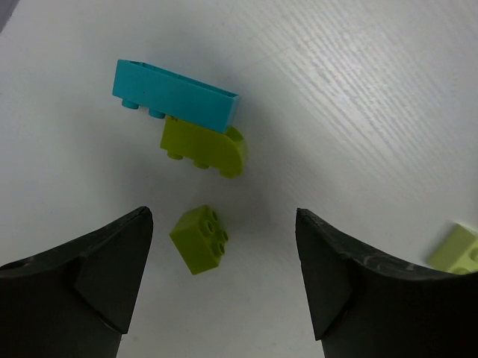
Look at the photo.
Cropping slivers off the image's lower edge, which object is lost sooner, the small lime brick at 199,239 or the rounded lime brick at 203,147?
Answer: the small lime brick
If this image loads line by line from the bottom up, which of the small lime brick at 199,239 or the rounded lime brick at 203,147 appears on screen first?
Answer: the small lime brick
